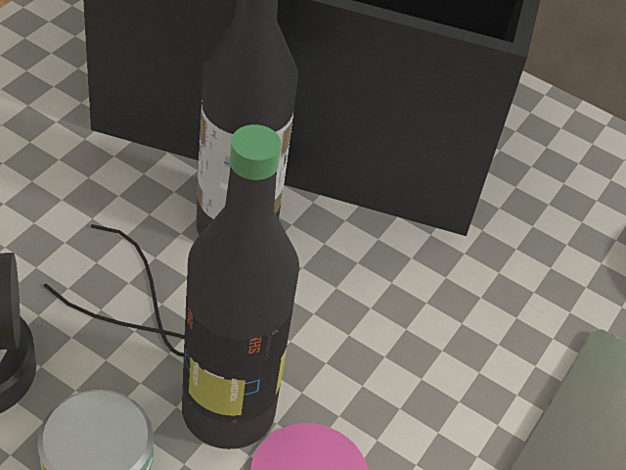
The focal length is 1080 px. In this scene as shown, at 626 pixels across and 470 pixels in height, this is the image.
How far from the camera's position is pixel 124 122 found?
3.399 ft

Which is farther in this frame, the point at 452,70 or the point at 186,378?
the point at 452,70

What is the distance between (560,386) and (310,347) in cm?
21.4

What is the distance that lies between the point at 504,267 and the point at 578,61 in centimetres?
62.2

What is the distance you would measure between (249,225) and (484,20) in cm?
55.5

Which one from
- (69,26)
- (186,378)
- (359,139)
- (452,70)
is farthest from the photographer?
(69,26)

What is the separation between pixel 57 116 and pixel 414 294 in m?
0.396

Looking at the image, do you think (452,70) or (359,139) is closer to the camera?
(452,70)

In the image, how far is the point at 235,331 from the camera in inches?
28.60

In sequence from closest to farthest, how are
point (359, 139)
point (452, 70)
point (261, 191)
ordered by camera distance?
point (261, 191), point (452, 70), point (359, 139)

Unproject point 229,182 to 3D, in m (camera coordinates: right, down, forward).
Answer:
(-0.052, -0.032, 0.665)

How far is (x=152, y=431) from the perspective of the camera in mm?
813

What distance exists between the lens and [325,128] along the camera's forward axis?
3.185ft

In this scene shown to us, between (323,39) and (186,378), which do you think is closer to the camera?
(186,378)

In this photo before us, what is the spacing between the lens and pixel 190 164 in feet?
3.420

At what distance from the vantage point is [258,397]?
79.9 cm

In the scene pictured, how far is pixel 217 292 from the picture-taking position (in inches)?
27.73

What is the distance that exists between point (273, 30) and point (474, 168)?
24.3 centimetres

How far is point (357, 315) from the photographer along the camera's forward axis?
94.6 cm

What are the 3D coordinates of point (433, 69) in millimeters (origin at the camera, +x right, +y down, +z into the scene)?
(100, -137, 889)

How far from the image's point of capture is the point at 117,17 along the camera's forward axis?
3.089 feet

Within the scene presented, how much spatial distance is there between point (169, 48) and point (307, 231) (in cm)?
20.9

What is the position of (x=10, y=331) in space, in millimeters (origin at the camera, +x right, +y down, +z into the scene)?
(-218, 69, 775)
